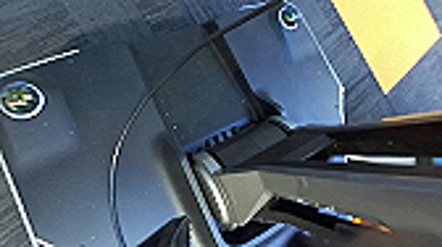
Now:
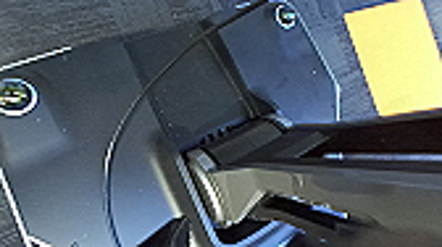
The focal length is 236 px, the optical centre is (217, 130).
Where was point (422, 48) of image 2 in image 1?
out of view
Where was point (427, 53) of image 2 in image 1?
out of view
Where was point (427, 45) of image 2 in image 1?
out of view
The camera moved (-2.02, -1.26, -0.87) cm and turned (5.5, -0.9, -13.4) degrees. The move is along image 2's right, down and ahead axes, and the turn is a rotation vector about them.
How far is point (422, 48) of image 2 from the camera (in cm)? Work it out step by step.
Match in image 1: out of view, so can't triangulate
Depth by eye ≈ 110.4 cm
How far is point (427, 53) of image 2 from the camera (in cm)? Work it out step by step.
Match in image 1: out of view, so can't triangulate
Depth by eye ≈ 111.3 cm
